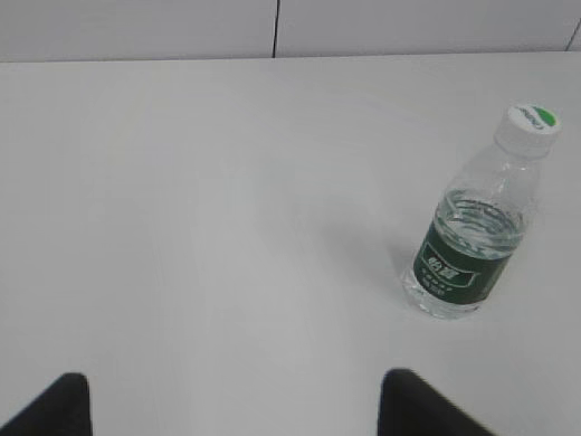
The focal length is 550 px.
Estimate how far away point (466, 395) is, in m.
0.395
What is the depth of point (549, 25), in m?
0.696
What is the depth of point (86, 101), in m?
0.648
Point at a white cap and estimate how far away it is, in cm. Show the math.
Position in the image: (527, 131)
Edge pixels: (502, 117), (552, 142)
Size in the image = √((552 − 502)² + (142 − 117)²) = 56 px
Actual size ≈ 3.2 cm
Distance = focal length × actual size / size in the image = 550 × 3.2 / 56 = 31.4 cm
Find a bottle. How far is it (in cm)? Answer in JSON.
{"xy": [487, 204], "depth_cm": 37.2}
